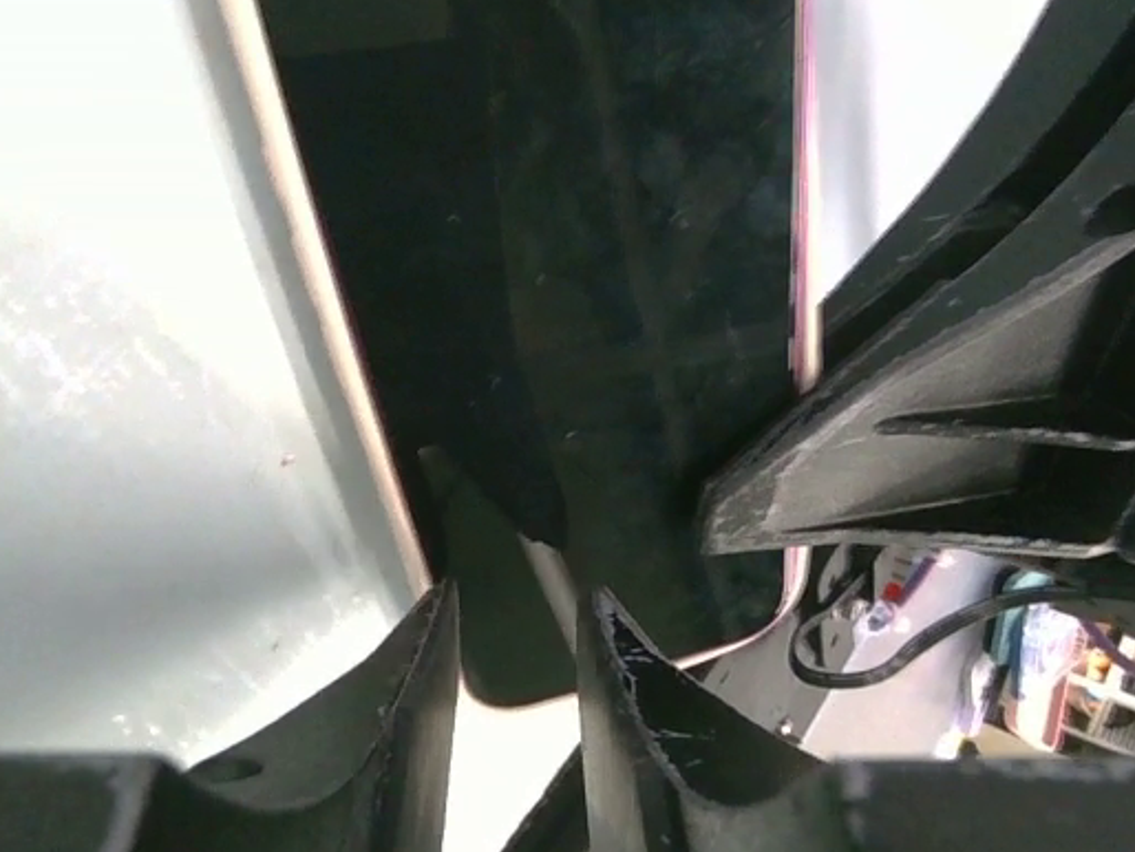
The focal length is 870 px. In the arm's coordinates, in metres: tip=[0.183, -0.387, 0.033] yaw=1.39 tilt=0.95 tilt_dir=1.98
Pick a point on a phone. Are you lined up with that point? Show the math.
Phone: pixel (561, 230)
Where the gripper would land, going straight down: (479, 588)
Gap right in the picture ≈ 0.005 m
Gap up in the picture ≈ 0.062 m
Picture right, in the arm's axes = (cos(yaw), sin(yaw)) = (cos(1.39), sin(1.39)) = (0.180, 0.984)
Picture up, in the arm's axes = (-sin(yaw), cos(yaw)) = (-0.984, 0.180)
Move = gap right · picture right + gap up · picture up = 0.005 · (0.180, 0.984) + 0.062 · (-0.984, 0.180) = (-0.060, 0.016) m
Target = tip + move = (0.183, -0.387) + (-0.060, 0.016) = (0.123, -0.371) m
Length of the move = √((-0.060)² + 0.016²) = 0.062 m
Lined up (within 0.02 m)? 0.062 ≥ 0.02, so no
